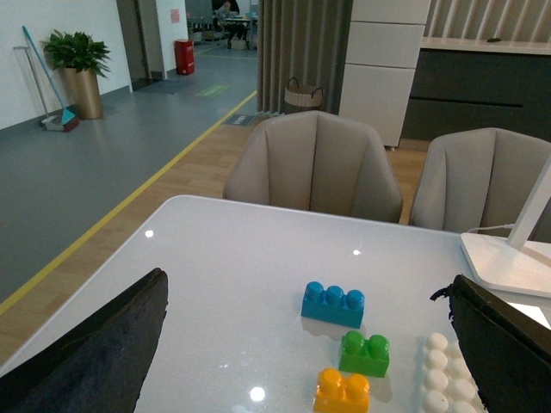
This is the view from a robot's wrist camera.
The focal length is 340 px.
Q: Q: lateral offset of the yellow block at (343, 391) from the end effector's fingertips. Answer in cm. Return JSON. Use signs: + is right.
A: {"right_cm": 7}
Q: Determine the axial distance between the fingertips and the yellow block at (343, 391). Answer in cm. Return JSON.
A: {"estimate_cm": 16}
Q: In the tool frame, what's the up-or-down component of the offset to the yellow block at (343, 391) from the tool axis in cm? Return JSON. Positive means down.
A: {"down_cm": 31}
